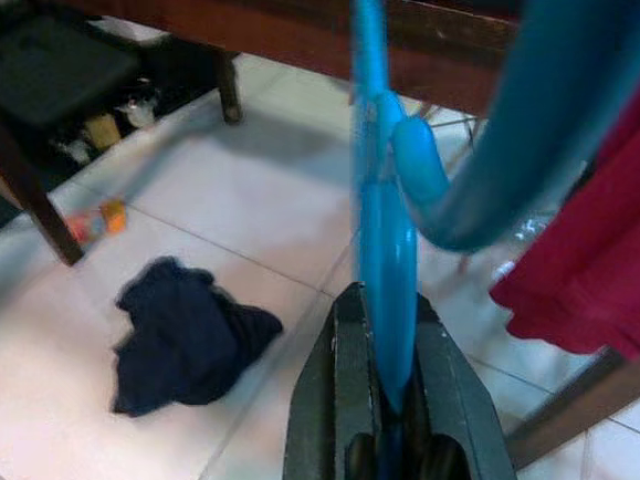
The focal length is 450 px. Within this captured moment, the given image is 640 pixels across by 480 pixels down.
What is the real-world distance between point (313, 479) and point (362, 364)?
0.76 inches

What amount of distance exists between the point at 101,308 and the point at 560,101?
93.4 centimetres

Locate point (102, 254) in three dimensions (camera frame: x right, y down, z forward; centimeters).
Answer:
(-45.8, 3.1, 94.4)

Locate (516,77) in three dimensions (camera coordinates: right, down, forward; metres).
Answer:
(0.030, -0.024, 0.066)

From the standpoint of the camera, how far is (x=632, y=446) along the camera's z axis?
0.686 meters

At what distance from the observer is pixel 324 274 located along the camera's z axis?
90.8cm

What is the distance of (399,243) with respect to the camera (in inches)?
3.01

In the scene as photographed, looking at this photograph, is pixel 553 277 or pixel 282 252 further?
pixel 282 252

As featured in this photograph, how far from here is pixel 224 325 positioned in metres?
0.791

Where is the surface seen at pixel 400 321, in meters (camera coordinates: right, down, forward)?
(0.014, 0.014, 0.075)

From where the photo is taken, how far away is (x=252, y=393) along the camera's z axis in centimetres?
76.6

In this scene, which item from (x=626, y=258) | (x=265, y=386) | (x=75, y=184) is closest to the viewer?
(x=626, y=258)

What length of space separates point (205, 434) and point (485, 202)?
75.9 centimetres

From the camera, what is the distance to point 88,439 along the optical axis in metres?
0.719

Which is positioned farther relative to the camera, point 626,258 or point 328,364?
point 626,258

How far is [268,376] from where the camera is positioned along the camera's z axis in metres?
0.783

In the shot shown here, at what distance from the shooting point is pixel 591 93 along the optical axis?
6.1 centimetres

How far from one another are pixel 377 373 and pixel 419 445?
0.014 m

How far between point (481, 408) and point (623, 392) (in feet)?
1.426

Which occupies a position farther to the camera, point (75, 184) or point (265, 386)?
point (75, 184)

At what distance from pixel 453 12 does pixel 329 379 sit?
10.09 inches

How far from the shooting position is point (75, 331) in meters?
0.829

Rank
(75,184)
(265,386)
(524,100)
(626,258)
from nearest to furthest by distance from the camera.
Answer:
1. (524,100)
2. (626,258)
3. (265,386)
4. (75,184)
